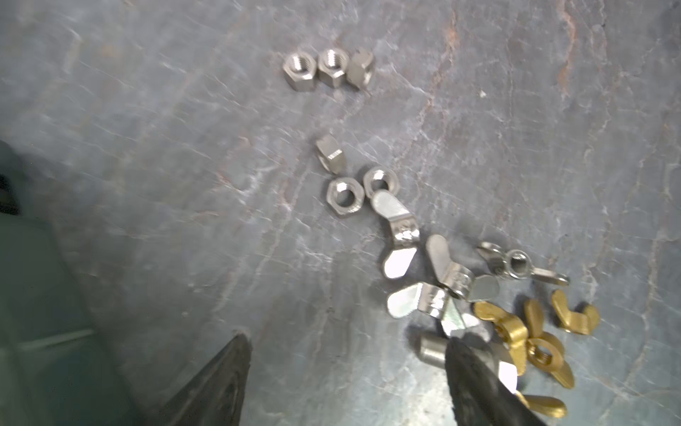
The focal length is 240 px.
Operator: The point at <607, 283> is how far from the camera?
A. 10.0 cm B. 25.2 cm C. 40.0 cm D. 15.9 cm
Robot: D. 15.9 cm
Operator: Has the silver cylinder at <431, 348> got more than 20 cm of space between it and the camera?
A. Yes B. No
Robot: B. No
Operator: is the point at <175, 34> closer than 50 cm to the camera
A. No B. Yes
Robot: B. Yes
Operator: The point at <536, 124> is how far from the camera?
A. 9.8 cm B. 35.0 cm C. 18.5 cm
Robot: C. 18.5 cm
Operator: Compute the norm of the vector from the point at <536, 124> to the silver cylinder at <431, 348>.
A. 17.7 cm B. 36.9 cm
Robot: A. 17.7 cm
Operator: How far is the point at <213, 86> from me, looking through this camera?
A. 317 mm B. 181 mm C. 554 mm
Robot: B. 181 mm
